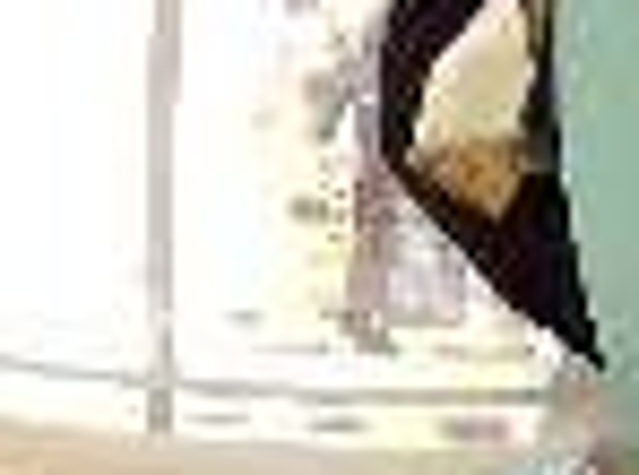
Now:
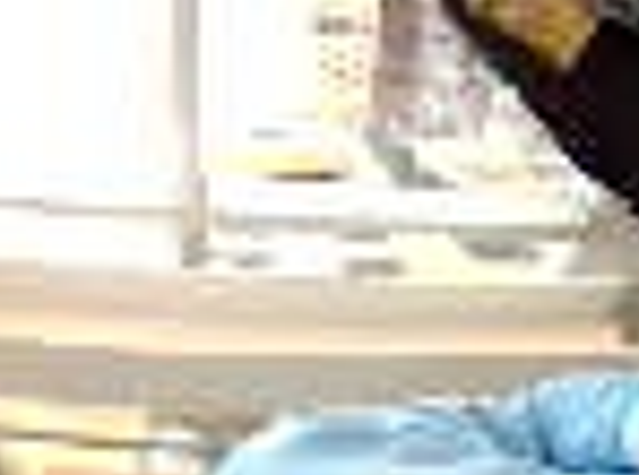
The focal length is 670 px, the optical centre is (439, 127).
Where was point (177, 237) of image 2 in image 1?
[141, 398]
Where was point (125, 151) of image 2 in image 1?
[98, 309]
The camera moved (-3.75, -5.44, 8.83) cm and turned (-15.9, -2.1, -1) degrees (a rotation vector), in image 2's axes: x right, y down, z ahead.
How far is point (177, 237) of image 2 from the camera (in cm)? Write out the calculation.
Same point in image 1: (141, 398)
Lens distortion: too large to triangulate
Depth ≈ 186.0 cm
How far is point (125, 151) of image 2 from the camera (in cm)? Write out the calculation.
Same point in image 1: (98, 309)
Lens distortion: too large to triangulate
Depth ≈ 176.7 cm
